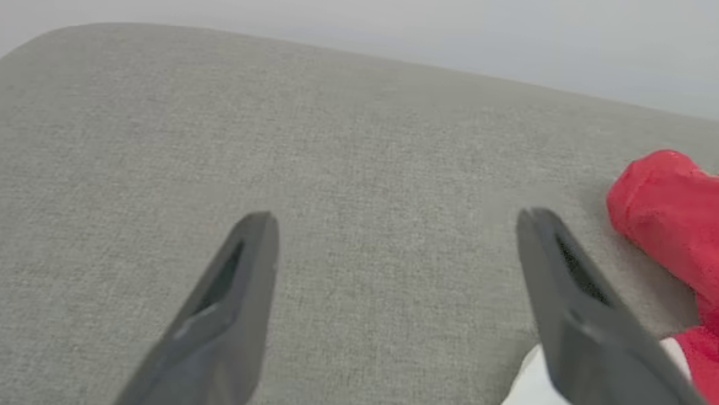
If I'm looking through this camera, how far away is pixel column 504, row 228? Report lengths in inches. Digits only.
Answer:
12.7
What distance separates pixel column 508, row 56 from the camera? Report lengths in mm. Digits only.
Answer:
621
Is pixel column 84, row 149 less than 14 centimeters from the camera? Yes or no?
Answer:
No.
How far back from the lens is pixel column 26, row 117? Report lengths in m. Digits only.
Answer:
0.370
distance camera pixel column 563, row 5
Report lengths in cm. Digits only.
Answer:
57.8
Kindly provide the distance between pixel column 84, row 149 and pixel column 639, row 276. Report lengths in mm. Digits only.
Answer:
309
